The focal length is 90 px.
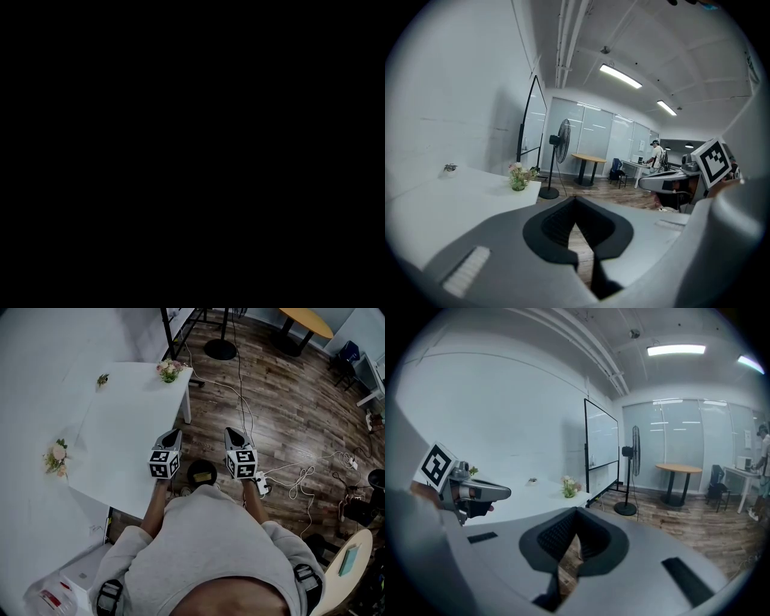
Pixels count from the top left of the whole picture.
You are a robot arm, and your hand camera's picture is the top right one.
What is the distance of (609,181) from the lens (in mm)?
2888

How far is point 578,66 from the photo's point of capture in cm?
237.4

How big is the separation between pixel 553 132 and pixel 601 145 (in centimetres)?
168.3

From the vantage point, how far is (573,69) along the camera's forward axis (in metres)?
2.553

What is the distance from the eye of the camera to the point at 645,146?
11.798ft

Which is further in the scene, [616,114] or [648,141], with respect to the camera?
[648,141]

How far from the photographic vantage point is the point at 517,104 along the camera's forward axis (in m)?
1.092

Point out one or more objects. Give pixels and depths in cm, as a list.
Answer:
- person [656,154]: 221.9 cm

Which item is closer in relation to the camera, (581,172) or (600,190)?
(600,190)

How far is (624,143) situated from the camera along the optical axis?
3.297 meters

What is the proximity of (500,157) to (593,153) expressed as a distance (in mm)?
2644

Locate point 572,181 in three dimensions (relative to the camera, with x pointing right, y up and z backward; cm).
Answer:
(-7.9, -85.5, -247.2)

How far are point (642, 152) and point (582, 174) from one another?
122.22 inches

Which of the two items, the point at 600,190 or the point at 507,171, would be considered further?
the point at 600,190

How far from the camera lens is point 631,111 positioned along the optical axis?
327.4cm

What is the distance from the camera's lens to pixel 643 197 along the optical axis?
6.333 ft

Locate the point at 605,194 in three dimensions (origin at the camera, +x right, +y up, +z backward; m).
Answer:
(0.721, -1.041, -1.981)

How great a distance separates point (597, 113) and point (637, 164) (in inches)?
86.68
